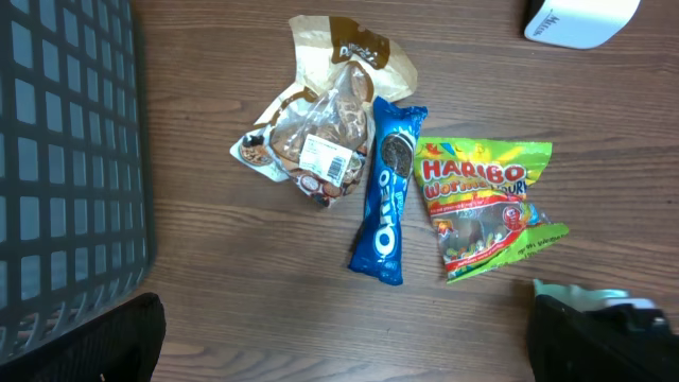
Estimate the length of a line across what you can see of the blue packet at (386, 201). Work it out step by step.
Real size ≈ 18.0 cm
Edge pixels: (375, 276), (401, 109)
Size in pixels = √((401 − 375)² + (276 − 109)²) = 169 px
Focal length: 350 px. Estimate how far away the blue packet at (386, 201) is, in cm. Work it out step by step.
Depth = focal length × real size / size in pixels = 350 × 18.0 / 169 = 37.3 cm
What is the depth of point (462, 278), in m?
0.388
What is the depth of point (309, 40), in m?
0.380
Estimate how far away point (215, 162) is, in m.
0.402
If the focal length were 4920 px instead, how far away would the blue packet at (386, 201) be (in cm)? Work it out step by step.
Depth = focal length × real size / size in pixels = 4920 × 18.0 / 169 = 524.0 cm
